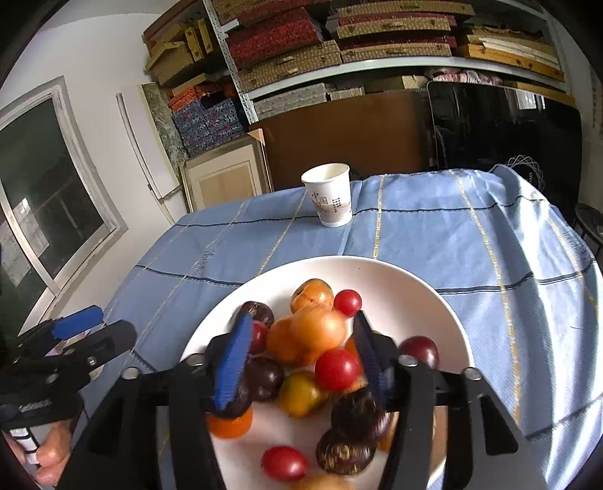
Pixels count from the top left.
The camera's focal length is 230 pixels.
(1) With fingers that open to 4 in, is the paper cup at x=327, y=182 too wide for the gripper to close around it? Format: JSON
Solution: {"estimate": false}
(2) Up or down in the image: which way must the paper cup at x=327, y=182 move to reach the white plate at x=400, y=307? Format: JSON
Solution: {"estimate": "down"}
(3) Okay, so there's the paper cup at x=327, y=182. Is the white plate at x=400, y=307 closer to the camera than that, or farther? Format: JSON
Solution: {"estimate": "closer"}
